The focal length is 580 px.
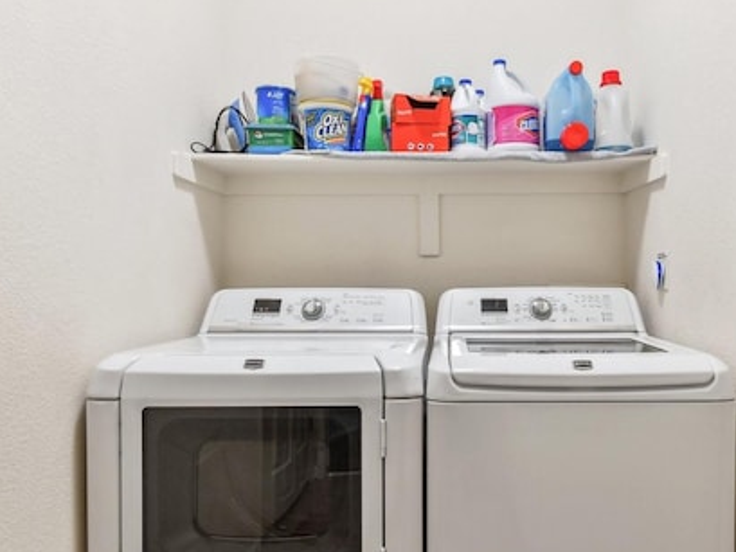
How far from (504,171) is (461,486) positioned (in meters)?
1.10

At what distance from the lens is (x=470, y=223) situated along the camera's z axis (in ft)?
6.73

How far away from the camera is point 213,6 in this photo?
83.3 inches

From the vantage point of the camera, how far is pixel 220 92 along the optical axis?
7.12ft

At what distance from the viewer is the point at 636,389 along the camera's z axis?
116cm

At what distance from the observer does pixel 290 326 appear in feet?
5.88

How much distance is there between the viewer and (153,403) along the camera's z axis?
1.30 m

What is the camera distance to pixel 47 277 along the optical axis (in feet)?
4.06

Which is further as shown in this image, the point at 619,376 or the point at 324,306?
the point at 324,306

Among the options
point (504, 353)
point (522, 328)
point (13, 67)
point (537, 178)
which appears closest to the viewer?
point (13, 67)

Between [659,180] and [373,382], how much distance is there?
108 centimetres

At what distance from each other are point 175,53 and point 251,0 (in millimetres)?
517

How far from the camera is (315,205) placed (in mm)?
2119

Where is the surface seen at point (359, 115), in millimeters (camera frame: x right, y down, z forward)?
(-20, -513, 1880)

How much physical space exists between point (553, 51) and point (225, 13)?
120 centimetres

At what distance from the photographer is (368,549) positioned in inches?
48.4

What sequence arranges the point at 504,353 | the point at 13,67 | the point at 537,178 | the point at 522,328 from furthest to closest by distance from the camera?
the point at 537,178 → the point at 522,328 → the point at 504,353 → the point at 13,67

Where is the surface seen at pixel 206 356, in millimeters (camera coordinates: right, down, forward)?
(-354, 182, 1345)

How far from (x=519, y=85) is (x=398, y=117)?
426mm

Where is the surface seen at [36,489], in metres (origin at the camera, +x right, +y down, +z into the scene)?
(-0.63, 0.42, 1.21)

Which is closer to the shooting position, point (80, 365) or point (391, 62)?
point (80, 365)

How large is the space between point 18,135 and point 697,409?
1437 mm
